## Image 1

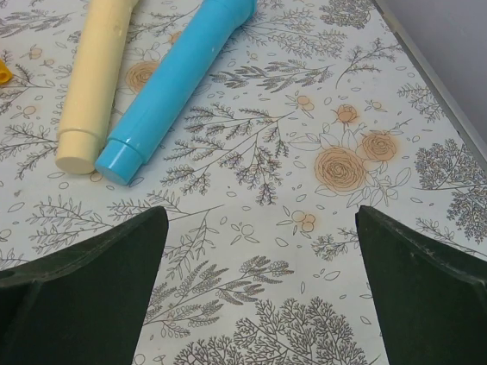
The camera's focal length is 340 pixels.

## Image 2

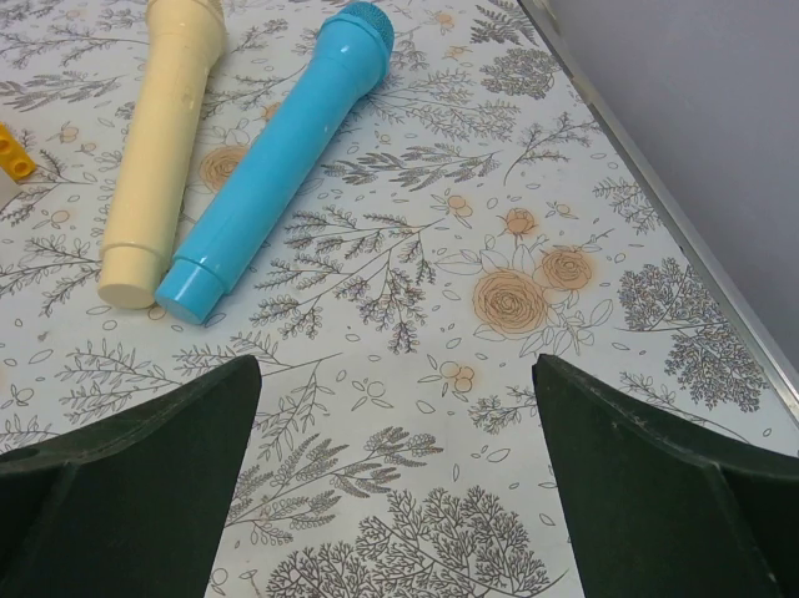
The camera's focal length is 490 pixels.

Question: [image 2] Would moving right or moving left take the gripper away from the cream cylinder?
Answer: Right.

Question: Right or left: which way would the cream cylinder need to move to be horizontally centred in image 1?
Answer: Right.

